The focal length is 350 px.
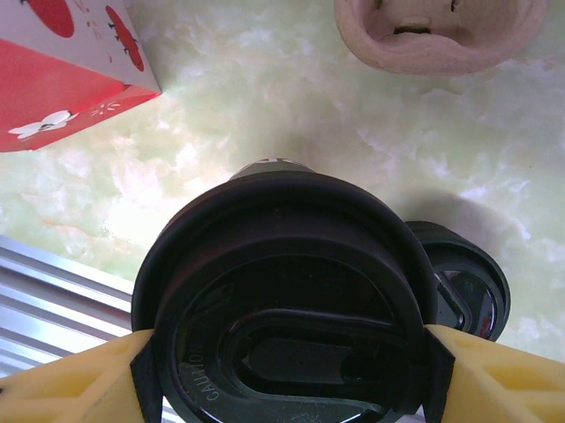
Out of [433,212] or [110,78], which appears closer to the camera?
[110,78]

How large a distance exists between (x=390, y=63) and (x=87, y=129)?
0.695 feet

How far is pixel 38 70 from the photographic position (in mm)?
132

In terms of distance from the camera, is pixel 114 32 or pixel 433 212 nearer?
pixel 114 32

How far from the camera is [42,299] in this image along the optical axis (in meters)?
0.28

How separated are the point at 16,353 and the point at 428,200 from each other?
1.187ft

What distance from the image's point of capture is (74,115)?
200mm

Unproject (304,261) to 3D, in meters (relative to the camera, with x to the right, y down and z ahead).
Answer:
(0.004, 0.011, 0.080)

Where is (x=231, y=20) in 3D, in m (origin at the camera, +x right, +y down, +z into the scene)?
(-0.036, -0.129, 0.230)

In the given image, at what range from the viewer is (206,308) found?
81 millimetres

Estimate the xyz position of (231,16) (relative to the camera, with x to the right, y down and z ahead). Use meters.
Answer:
(-0.036, -0.132, 0.229)

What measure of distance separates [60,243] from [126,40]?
0.16 m

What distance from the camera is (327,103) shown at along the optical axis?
23.9 cm

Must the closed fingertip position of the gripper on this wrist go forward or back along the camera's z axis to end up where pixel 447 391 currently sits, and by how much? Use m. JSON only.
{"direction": "back", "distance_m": 0.018}

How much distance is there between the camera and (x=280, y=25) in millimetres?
229

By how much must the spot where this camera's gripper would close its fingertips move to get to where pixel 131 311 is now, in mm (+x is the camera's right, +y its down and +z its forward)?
(-44, -9, 1)

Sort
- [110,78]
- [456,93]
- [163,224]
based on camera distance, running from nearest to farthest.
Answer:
[110,78], [456,93], [163,224]

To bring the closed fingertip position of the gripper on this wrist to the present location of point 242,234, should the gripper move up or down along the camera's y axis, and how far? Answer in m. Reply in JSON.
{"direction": "up", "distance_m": 0.031}

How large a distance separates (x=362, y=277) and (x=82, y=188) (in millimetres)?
248

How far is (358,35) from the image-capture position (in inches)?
6.92

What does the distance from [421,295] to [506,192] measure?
0.642ft

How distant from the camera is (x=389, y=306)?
0.08 m

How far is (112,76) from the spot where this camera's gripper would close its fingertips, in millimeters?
159

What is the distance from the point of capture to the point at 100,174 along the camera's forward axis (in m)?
0.26

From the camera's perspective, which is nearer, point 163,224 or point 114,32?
point 114,32

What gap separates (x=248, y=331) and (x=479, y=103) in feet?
0.77

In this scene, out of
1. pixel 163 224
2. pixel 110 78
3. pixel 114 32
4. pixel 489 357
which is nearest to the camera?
pixel 489 357
